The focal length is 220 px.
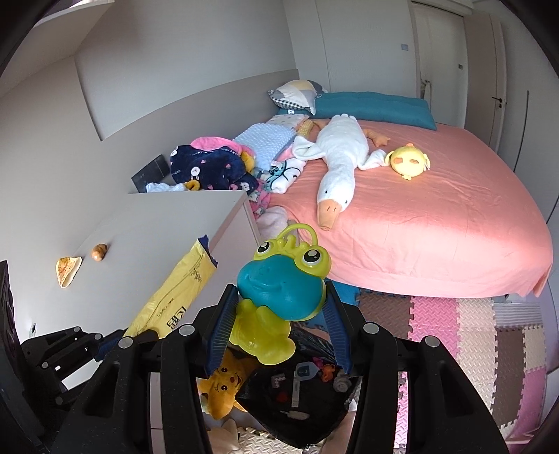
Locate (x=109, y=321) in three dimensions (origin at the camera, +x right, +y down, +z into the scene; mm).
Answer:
(-284, 145, 254)

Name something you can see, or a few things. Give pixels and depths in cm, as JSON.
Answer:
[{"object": "yellow chick plush", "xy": [408, 162], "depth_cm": 82.1}, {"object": "white goose plush", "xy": [339, 163], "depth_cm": 83.7}, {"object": "yellow wrapper scrap", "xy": [173, 291], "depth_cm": 15.8}, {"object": "pink sheet", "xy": [436, 217], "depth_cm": 66.7}, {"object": "black trash bag", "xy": [297, 401], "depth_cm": 66.3}]

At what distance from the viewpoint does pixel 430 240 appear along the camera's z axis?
0.669 m

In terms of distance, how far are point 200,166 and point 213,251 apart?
422 mm

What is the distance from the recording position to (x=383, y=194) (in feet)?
2.609

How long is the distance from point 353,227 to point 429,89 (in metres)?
3.860

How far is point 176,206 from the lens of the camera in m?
0.454

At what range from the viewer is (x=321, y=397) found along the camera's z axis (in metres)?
0.658

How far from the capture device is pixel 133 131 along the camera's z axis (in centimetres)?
57.3

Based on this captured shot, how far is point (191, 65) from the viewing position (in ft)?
2.413

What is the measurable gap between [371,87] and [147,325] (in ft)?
9.920

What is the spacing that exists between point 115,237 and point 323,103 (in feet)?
5.824

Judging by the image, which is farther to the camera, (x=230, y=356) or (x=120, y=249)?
(x=230, y=356)

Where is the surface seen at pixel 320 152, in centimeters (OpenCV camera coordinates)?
(19.7, -39.6, 96.8)

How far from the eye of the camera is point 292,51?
1969 mm

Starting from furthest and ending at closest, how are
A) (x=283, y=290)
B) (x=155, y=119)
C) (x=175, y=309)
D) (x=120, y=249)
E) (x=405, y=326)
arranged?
(x=405, y=326)
(x=155, y=119)
(x=120, y=249)
(x=175, y=309)
(x=283, y=290)

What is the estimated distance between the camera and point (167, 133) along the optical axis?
72.5 centimetres
